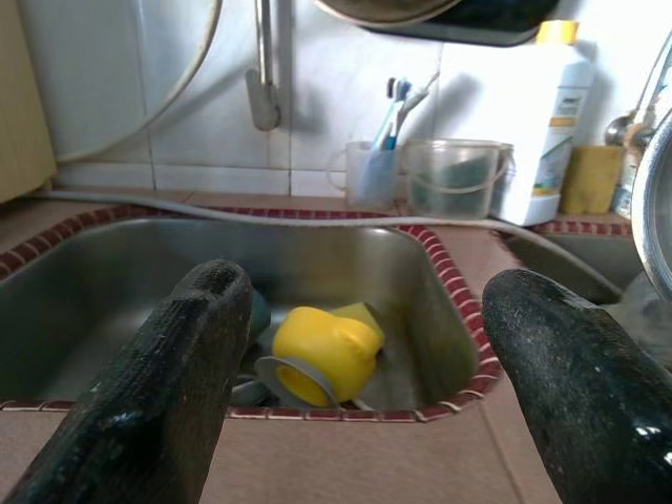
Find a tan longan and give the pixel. not in this picture
At which pixel can you see the yellow cup, and how far away, in centimetres? column 321, row 352, 39 cm
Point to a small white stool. small white stool not visible
How long would a straight line from the spot at column 428, row 335 to the spot at column 435, row 478 be? around 23 cm
